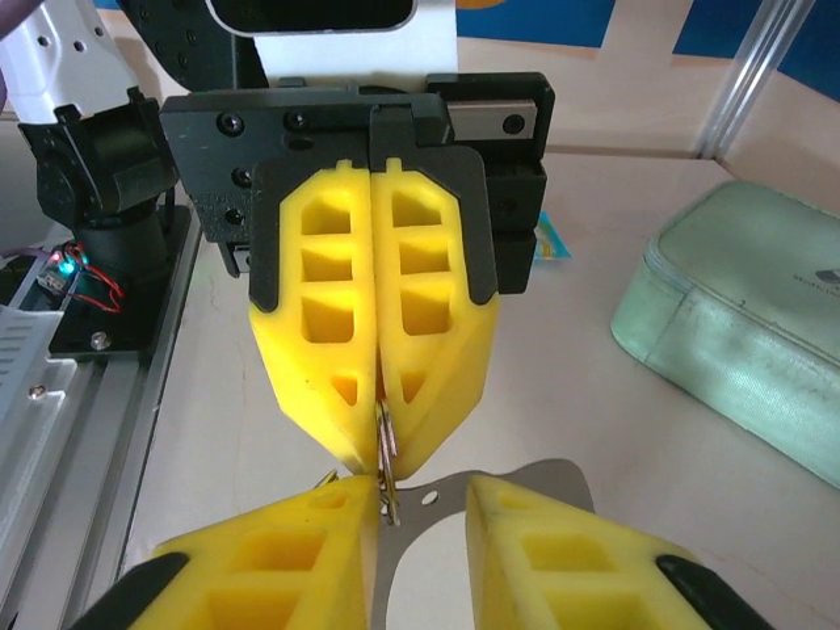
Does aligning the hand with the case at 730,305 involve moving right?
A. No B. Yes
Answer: B.
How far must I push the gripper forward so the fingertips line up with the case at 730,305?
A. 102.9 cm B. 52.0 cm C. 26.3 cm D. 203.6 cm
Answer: C.
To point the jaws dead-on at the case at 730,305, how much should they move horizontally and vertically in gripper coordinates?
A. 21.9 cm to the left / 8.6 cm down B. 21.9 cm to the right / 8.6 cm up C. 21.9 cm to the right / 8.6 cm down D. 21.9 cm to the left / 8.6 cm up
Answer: C.
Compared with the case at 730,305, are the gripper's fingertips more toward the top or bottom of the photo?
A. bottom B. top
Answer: A.
